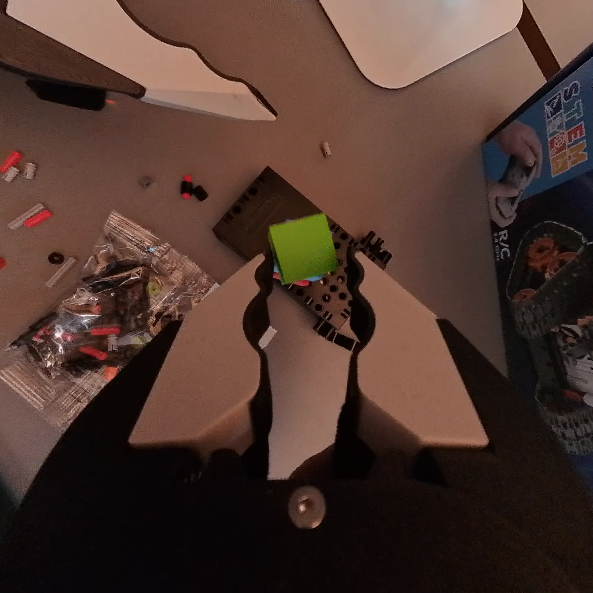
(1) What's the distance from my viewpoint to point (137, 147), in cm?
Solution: about 22.3cm
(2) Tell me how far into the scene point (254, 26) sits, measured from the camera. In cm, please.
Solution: about 23.4cm
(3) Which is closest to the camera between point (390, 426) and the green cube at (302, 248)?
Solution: point (390, 426)
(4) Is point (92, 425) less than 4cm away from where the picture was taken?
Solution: nope
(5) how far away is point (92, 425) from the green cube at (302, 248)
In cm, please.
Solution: about 9.3cm
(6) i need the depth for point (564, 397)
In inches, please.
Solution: about 7.7in
